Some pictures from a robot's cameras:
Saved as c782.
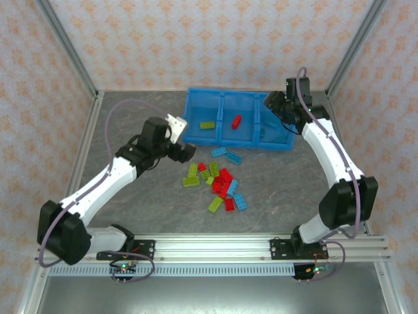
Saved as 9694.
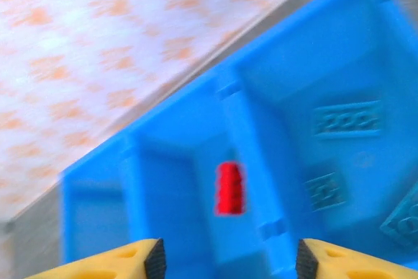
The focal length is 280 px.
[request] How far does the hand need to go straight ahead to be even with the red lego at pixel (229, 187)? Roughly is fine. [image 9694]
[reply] 22 centimetres
